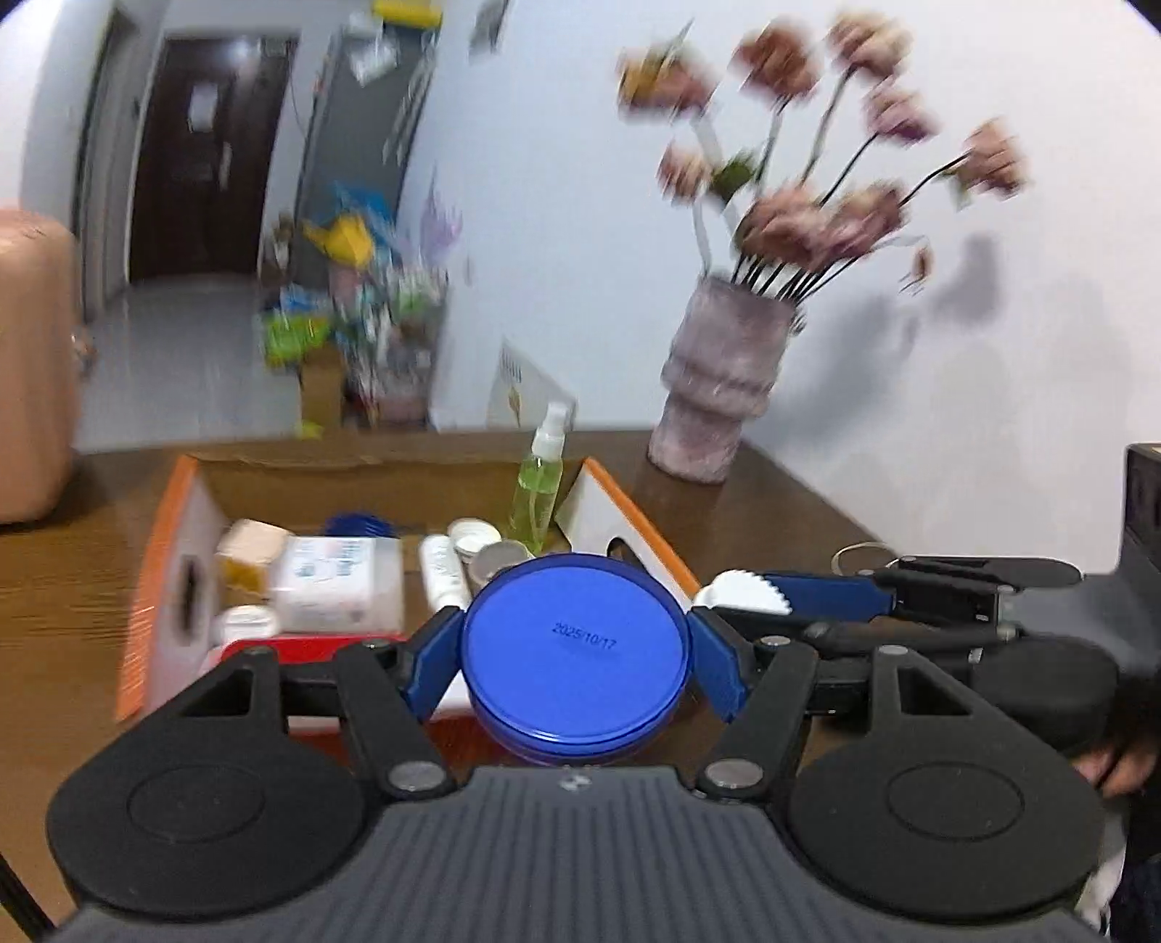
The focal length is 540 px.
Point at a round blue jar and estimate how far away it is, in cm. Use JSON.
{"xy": [575, 653], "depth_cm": 13.4}
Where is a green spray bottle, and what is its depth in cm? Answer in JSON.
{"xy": [540, 482], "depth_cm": 41.3}
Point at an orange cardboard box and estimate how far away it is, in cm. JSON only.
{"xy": [156, 573], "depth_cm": 22.4}
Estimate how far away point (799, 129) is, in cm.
67.8
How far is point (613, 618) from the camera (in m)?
0.143
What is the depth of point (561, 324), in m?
1.312
